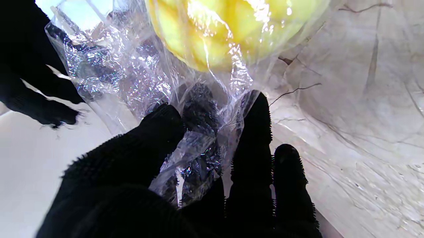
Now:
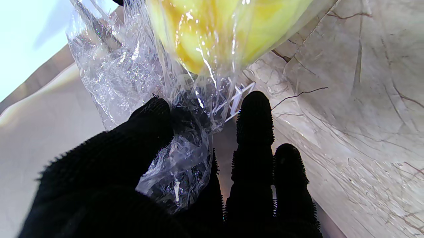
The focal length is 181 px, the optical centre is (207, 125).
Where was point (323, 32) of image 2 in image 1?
[331, 28]
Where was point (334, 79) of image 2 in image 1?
[344, 79]
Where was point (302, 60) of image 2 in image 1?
[306, 61]
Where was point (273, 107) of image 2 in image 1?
[271, 112]
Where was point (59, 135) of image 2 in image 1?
[38, 154]
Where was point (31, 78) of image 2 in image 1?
hidden
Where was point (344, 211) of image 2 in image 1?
[347, 217]
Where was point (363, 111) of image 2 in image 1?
[377, 111]
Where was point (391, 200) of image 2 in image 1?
[404, 205]
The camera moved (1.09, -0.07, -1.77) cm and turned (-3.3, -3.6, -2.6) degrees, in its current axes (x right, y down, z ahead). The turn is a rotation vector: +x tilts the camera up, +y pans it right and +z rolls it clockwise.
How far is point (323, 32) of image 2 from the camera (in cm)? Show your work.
Match in image 1: (331, 28)
Lens distortion: small
Without the rotation = (331, 28) rotated by (3.3, 3.6, 2.6) degrees = (358, 15)
Disparity in x = 358 - 323 = 35 px
Pixels from centre = 358 - 207 = 151 px
Depth = (focal length · move right - pixels from centre · move ahead) / disparity = (181 · 1.09 - 151 · (-1.77)) / 35 = (197.29 - (-267.27)) / 35 = 464.56 / 35 = 13.3 cm
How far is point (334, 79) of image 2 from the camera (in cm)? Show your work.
Match in image 1: (344, 79)
Lens distortion: small
Without the rotation = (344, 79) rotated by (3.3, 3.6, 2.6) degrees = (368, 72)
Disparity in x = 368 - 334 = 34 px
Pixels from centre = 368 - 207 = 161 px
Depth = (focal length · move right - pixels from centre · move ahead) / disparity = (181 · 1.09 - 161 · (-1.77)) / 34 = (197.29 - (-284.97)) / 34 = 482.26 / 34 = 14.2 cm
